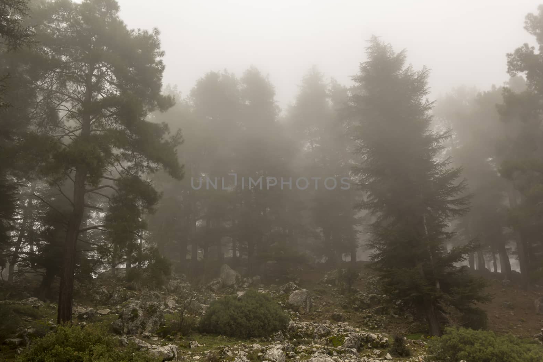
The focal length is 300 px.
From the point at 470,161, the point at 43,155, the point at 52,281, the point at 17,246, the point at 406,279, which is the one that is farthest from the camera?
the point at 470,161

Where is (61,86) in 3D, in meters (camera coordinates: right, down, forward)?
(-8.57, -3.87, 12.39)

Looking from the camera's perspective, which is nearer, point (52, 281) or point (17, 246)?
point (52, 281)

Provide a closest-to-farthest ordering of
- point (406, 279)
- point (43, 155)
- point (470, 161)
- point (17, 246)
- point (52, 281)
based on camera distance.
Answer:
1. point (43, 155)
2. point (406, 279)
3. point (52, 281)
4. point (17, 246)
5. point (470, 161)

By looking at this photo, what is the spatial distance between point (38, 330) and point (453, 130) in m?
34.2

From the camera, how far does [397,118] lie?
54.2 feet

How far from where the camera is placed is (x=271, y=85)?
105 ft

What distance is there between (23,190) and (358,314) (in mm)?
31180

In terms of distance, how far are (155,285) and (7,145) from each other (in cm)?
998

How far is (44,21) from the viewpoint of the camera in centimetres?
1219

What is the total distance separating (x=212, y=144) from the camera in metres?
25.8

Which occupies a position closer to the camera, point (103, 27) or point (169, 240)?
point (103, 27)

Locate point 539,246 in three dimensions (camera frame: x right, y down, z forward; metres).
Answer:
(16.32, 4.00, 18.68)

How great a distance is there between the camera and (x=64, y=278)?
34.1 feet

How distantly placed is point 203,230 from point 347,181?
42.8ft

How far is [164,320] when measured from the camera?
10986 mm

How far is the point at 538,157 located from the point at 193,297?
19.1m

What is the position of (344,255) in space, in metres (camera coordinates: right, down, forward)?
(7.20, 7.39, 30.21)

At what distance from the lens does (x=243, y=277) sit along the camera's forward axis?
23423 millimetres

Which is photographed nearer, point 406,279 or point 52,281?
point 406,279

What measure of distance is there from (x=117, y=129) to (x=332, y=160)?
19.9 meters

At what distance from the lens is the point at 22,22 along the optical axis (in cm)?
1219

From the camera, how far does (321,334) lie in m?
11.0
